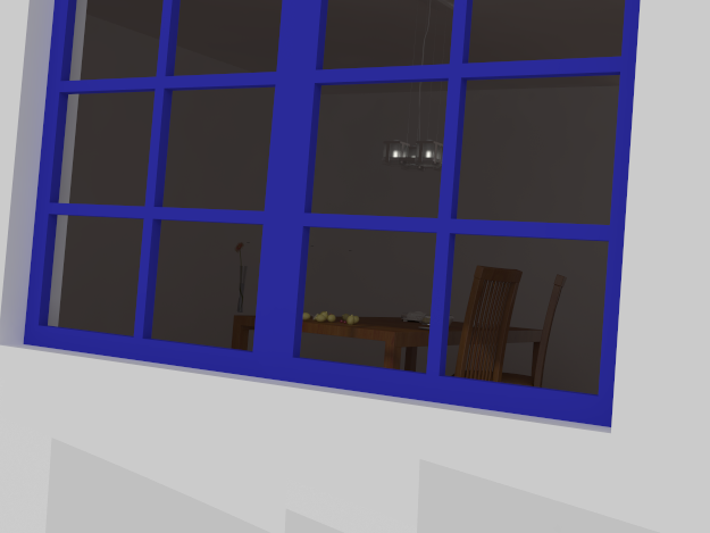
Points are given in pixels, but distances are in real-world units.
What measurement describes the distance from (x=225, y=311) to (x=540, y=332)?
282 cm

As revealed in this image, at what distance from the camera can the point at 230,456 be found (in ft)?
7.64

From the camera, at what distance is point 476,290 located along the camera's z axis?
4543 millimetres

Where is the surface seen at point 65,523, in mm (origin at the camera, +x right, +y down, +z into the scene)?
(-727, 645, 2595)

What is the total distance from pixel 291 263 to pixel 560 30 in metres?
3.94

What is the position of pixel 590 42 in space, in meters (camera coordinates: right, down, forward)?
(1.43, -1.36, 6.04)

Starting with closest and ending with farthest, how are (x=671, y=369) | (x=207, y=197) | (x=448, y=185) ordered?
1. (x=671, y=369)
2. (x=448, y=185)
3. (x=207, y=197)

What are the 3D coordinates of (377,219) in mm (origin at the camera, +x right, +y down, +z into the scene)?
(51, -104, 2249)

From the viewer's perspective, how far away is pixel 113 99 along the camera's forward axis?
6.68 m

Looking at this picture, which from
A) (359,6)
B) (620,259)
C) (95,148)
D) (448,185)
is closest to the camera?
(620,259)

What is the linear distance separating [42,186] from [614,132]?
5.22 m

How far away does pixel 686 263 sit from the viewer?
5.90ft

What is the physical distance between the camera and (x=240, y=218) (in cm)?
245

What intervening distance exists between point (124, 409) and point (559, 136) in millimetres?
5500

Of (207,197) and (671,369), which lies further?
(207,197)

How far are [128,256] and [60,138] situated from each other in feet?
13.6

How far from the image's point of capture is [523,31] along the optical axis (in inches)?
233

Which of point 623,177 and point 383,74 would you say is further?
point 383,74

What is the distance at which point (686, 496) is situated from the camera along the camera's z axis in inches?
70.0

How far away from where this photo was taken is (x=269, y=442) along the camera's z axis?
227 centimetres

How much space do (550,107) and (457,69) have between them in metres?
5.51

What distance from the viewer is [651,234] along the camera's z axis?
6.02 ft

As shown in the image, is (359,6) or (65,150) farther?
(359,6)
